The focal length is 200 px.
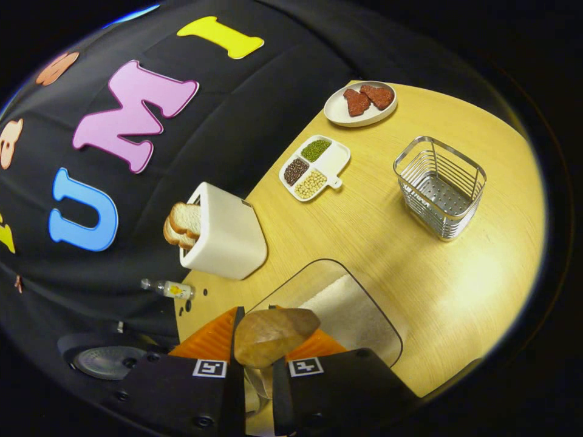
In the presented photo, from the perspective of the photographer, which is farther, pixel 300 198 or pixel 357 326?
pixel 300 198

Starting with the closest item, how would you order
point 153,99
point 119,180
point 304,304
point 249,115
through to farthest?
point 304,304
point 153,99
point 119,180
point 249,115

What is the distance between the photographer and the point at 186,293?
1.717 feet

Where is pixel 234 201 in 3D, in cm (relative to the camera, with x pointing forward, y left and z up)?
(46.3, 13.9, 4.7)

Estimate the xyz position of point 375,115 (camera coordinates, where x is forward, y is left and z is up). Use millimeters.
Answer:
(330, -189, 242)

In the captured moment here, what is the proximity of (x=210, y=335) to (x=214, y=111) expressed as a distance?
62.0 centimetres

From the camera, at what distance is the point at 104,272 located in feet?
1.538

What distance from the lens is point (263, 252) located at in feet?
1.325

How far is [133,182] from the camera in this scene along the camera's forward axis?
17.30 inches

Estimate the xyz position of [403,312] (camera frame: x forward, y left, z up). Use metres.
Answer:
(0.204, -0.162, -0.140)

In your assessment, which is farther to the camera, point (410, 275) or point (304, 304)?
point (304, 304)

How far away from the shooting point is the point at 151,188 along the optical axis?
1.584ft

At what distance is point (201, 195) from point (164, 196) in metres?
0.231

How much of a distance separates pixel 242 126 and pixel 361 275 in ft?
1.874

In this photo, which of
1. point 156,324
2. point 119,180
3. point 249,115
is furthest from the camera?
point 156,324

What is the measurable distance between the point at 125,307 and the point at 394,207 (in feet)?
3.476

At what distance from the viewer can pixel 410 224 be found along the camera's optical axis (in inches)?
9.97

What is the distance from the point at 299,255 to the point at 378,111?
0.403m

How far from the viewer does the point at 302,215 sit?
0.407 metres

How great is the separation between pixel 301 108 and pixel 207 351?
30.12 inches

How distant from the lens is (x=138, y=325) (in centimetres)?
60.7

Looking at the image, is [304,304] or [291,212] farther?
[291,212]

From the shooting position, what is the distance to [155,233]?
1.813 ft
